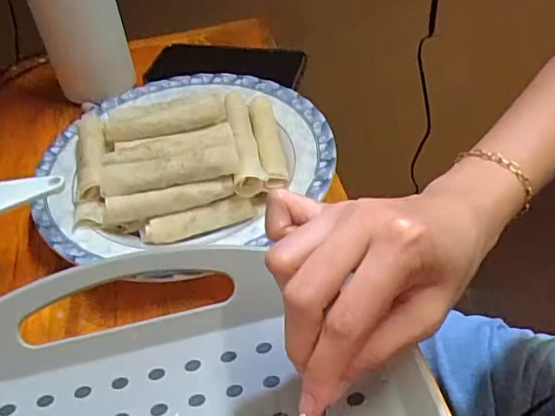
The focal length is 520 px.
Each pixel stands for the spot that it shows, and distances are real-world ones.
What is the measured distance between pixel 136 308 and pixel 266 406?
0.110m

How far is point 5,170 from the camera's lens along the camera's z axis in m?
0.448

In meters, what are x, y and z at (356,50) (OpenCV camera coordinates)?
(0.115, -0.230, 0.754)

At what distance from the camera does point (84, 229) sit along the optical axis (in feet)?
1.161

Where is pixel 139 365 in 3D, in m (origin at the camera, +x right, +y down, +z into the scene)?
(-0.079, 0.091, 0.299)

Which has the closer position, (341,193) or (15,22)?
(341,193)

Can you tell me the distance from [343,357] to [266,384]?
96mm

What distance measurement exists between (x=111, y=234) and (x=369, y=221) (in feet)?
0.699

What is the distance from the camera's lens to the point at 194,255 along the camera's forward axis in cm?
30.9

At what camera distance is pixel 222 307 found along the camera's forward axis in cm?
31.1

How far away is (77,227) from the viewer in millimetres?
353

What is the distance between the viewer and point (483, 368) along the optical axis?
0.461 m

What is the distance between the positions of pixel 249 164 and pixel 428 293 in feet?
0.562

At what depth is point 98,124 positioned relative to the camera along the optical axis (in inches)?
15.82

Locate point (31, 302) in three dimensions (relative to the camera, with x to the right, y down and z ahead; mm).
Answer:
(-142, 55, 300)

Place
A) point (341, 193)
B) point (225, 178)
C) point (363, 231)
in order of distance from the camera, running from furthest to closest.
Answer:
point (341, 193), point (225, 178), point (363, 231)

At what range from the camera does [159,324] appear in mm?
309

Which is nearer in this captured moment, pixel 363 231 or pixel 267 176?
pixel 363 231

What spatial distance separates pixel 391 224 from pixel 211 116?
0.224m

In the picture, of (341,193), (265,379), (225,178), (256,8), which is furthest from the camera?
(256,8)

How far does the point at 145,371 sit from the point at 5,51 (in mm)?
449

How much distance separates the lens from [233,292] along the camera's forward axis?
312 millimetres
